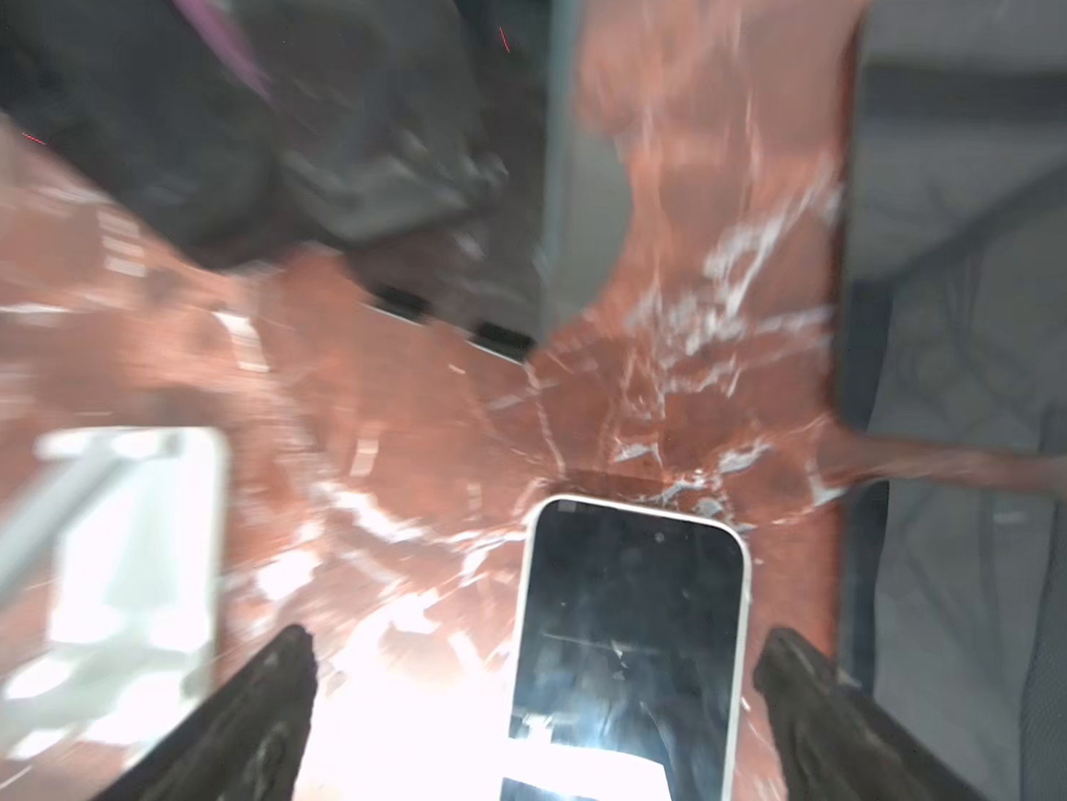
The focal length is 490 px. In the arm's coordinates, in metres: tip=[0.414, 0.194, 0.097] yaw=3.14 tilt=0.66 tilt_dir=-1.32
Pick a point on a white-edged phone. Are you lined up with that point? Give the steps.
White-edged phone: at (633, 578)
Where the gripper would land if it went straight down: (567, 567)
Gap right in the picture ≈ 0.022 m
Gap up in the picture ≈ -0.003 m
Picture right, in the arm's axes = (cos(yaw), sin(yaw)) = (cos(3.14), sin(3.14)) = (-1.000, 0.002)
Picture up, in the arm's axes = (-sin(yaw), cos(yaw)) = (-0.002, -1.000)
Move = gap right × picture right + gap up × picture up = 0.022 × (-1.000, 0.002) + (-0.003) × (-0.002, -1.000) = (-0.022, 0.003) m
Target = tip + move = (0.414, 0.194) + (-0.022, 0.003) = (0.392, 0.197) m
Distance to move = √((-0.022)² + 0.003²) = 0.022 m
Lined up (within 0.02 m)? 0.022 ≥ 0.02, so no
